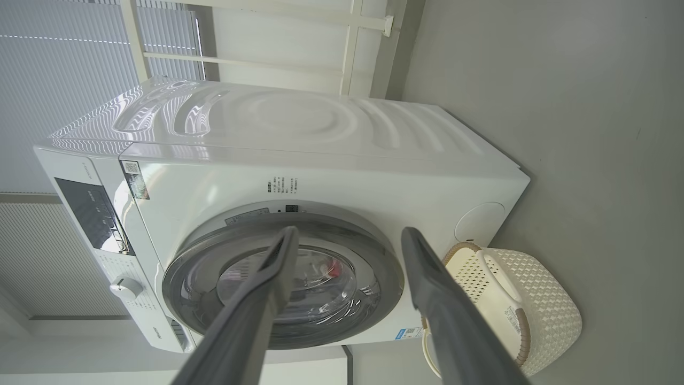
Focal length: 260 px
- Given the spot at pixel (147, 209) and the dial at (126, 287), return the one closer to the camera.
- The spot at pixel (147, 209)
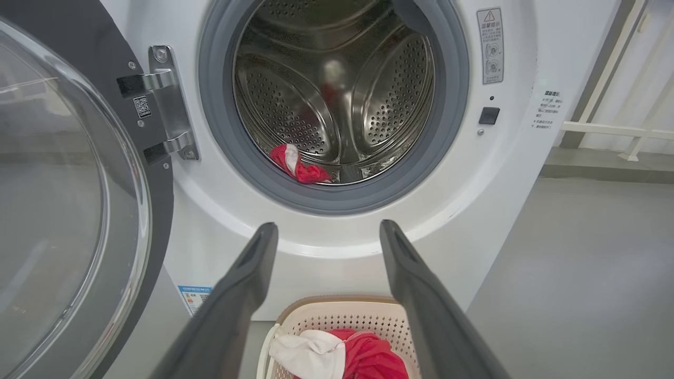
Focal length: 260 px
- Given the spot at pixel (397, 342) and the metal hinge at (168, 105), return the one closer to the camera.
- The metal hinge at (168, 105)
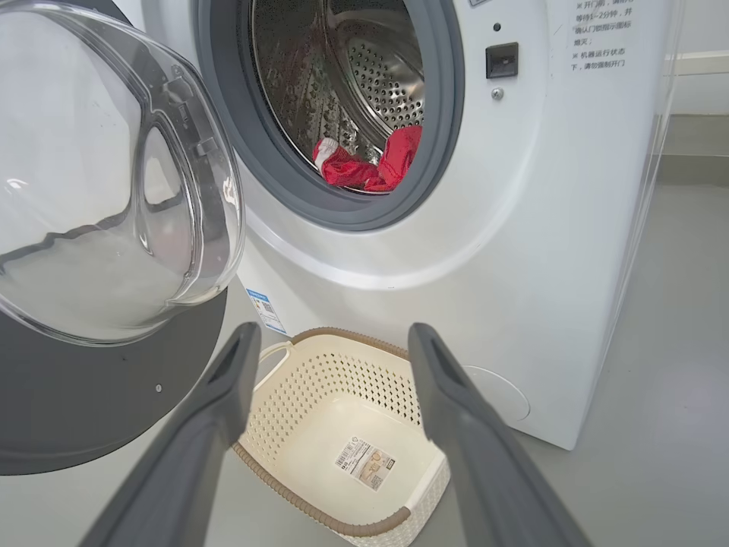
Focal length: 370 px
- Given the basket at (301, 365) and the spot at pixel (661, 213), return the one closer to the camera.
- The basket at (301, 365)
